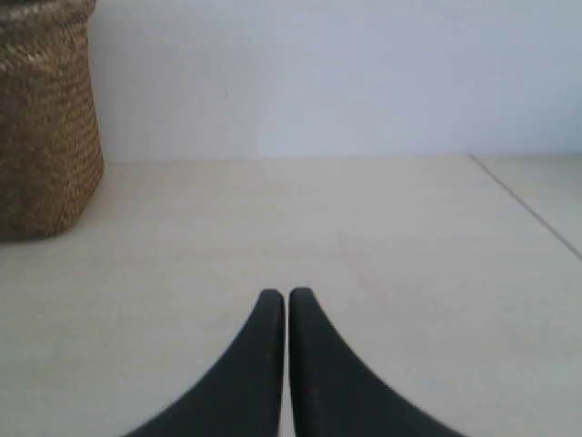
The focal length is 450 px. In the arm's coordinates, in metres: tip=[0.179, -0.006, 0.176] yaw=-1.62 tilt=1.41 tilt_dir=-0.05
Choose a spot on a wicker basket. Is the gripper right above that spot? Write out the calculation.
Wicker basket: at (46, 122)
Spot straight below the gripper: below the image
Gap right in the image ≈ -0.241 m
Gap up in the image ≈ 0.351 m
Image right, in the arm's axes = (cos(yaw), sin(yaw)) = (cos(-1.62), sin(-1.62)) = (-0.049, -0.999)
Image up, in the arm's axes = (-sin(yaw), cos(yaw)) = (0.999, -0.049)
Move = gap right × image right + gap up × image up = -0.241 × (-0.049, -0.999) + 0.351 × (0.999, -0.049) = (0.362, 0.224) m
Goal = tip + move = (0.179, -0.006) + (0.362, 0.224) = (0.541, 0.218) m
Distance to move = √(0.362² + 0.224²) = 0.426 m
Lined up (within 0.02 m)? 0.426 ≥ 0.02, so no
